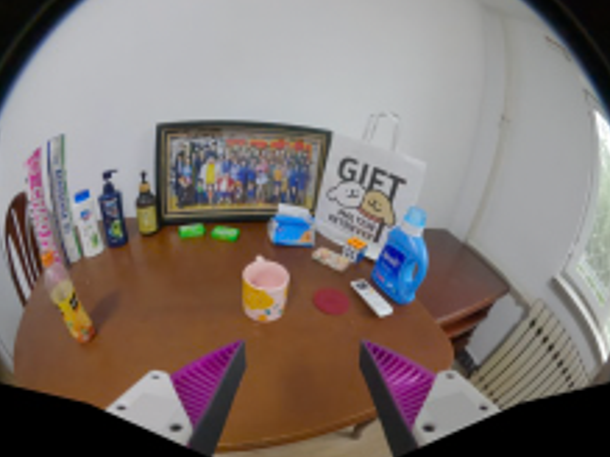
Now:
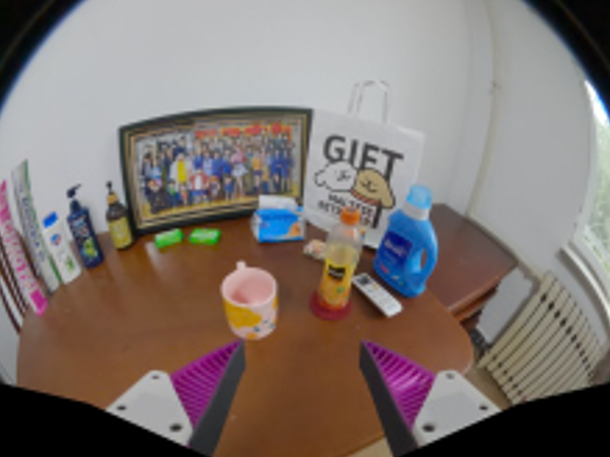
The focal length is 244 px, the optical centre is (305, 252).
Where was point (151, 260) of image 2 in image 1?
[173, 248]
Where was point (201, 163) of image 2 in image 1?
[229, 167]
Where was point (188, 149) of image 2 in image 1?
[218, 153]
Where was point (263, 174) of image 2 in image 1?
[282, 184]
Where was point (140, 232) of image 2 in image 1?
[165, 222]
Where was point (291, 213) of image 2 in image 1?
[304, 221]
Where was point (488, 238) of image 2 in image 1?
[484, 264]
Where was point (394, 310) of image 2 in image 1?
[385, 312]
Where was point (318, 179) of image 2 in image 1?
[331, 195]
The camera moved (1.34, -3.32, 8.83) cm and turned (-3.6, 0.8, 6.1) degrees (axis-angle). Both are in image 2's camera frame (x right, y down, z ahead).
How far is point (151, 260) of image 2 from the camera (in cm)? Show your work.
Same point in image 1: (173, 248)
Lens distortion: too large to triangulate
Depth: about 56.4 cm
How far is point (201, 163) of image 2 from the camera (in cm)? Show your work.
Same point in image 1: (229, 167)
Lens distortion: too large to triangulate
Depth: about 65.2 cm
